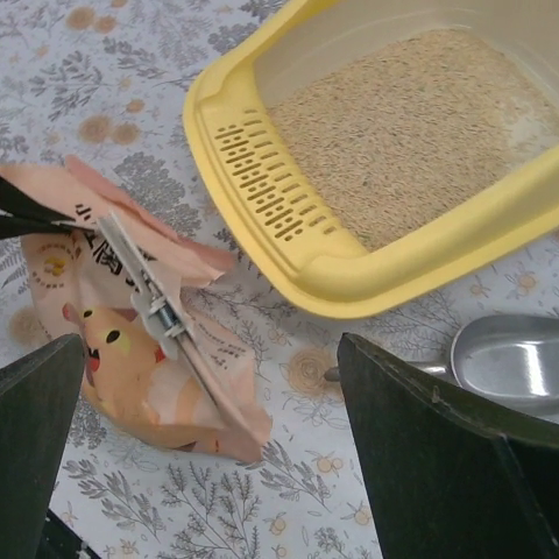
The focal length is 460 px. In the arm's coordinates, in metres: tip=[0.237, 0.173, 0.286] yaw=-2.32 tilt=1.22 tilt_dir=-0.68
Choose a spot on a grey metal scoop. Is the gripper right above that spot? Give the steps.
Grey metal scoop: pixel (523, 361)
Where the gripper would land: (272, 410)
Offset right in the picture ≈ 0.210 m
Offset up in the picture ≈ 0.037 m
Picture right, in the arm's axes = (cos(yaw), sin(yaw)) = (cos(-2.32), sin(-2.32)) = (-0.681, -0.732)
Picture up, in the arm's axes = (-sin(yaw), cos(yaw)) = (0.732, -0.681)
Move = offset right × picture right + offset up × picture up = 0.210 × (-0.681, -0.732) + 0.037 × (0.732, -0.681) = (-0.116, -0.179) m
New position = tip + move = (0.237, 0.173) + (-0.116, -0.179) = (0.121, -0.006) m
Distance to move = √((-0.116)² + (-0.179)²) = 0.213 m
Lined up (within 0.02 m)? 0.213 ≥ 0.02, so no
